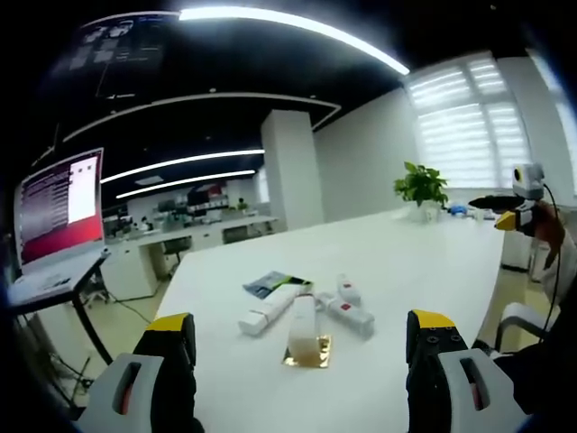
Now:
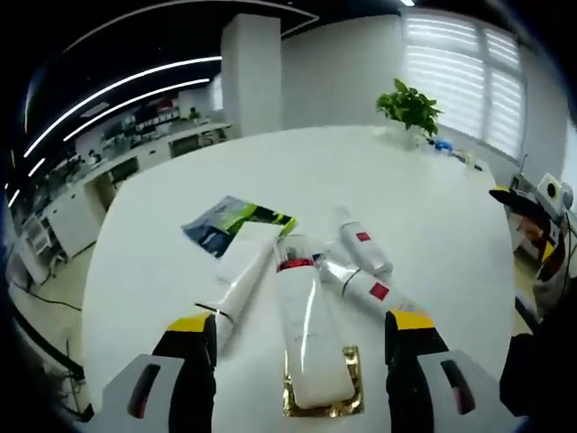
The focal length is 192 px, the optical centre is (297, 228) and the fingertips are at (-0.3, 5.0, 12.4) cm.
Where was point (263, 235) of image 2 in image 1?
[291, 289]
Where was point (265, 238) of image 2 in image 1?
[293, 290]
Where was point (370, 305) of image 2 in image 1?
[341, 314]
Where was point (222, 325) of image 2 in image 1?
[261, 320]
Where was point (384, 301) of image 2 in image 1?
[347, 311]
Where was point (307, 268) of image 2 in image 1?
[309, 296]
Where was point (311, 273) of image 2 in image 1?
[310, 298]
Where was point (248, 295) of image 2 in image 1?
[278, 314]
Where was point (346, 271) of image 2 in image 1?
[331, 300]
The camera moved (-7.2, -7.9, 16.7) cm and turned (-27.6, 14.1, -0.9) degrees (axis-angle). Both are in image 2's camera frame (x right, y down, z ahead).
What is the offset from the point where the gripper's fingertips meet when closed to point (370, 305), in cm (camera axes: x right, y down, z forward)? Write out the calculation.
In image 1: (341, 314)
Lens distortion: large, but it has little effect on this depth
Without the rotation = (341, 314) rotated by (27.6, -14.1, 0.9) degrees = (290, 215)
Parallax in y = 215 - 305 = -90 px
Pixels from centre = 215 - 228 = -13 px
Depth = (focal length * move down - pixels from centre * move ahead) / parallax = (192 * (-7.9) - (-13) * 16.7) / (-90) = (-1516.8 - (-217.1)) / (-90) = -1299.7 / (-90) = 14.4 cm
Right of the camera ≈ 6.2 cm
Down from the camera ≈ 6.5 cm
Offset = (right, down, depth) - fingertips = (6.2, 6.5, 14.4) - (-0.3, 5.0, 12.4) = (6.5, 1.5, 2.0) cm
Is that point where the fingertips would close? no
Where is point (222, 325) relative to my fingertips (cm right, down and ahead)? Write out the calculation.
In image 1: (261, 320)
Lens distortion: large, but it has little effect on this depth
Without the rotation = (261, 320) rotated by (27.6, -14.1, 0.9) degrees = (214, 223)
Parallax in y = 223 - 325 = -102 px
Pixels from centre = 223 - 228 = -5 px
Depth = (focal length * move down - pixels from centre * move ahead) / parallax = (192 * (-7.9) - (-5) * 16.7) / (-102) = (-1516.8 - (-83.5)) / (-102) = -1433.3 / (-102) = 14.1 cm
Right of the camera ≈ -6.5 cm
Down from the camera ≈ 8.4 cm
Offset = (right, down, depth) - fingertips = (-6.5, 8.4, 14.1) - (-0.3, 5.0, 12.4) = (-6.2, 3.4, 1.7) cm
Is that point where the fingertips would close? no
